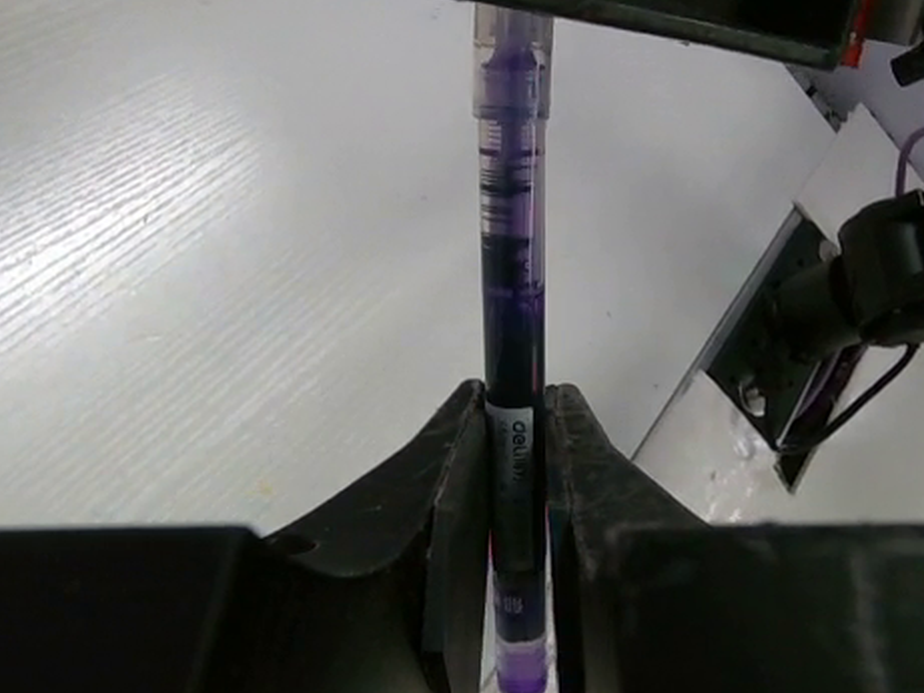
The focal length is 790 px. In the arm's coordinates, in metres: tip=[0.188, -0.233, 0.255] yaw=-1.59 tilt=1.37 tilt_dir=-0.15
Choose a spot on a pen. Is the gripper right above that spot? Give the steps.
Pen: pixel (512, 39)
Spot straight below the gripper: (237, 555)
Gap right in the image ~ -0.035 m, ignoring height (the point only appears right of the landing spot because of the viewpoint)
Gap up in the image ~ 0.021 m
Image right, in the arm's axes = (cos(yaw), sin(yaw)) = (cos(-1.59), sin(-1.59)) = (-0.019, -1.000)
Image up, in the arm's axes = (-sin(yaw), cos(yaw)) = (1.000, -0.019)
Move = gap right * image right + gap up * image up = -0.035 * (-0.019, -1.000) + 0.021 * (1.000, -0.019) = (0.022, 0.035) m
Goal = tip + move = (0.188, -0.233) + (0.022, 0.035) = (0.210, -0.198) m
Length of the move = sqrt(0.022**2 + 0.035**2) = 0.041 m
Lined up (within 0.02 m)? 0.041 >= 0.02, so no
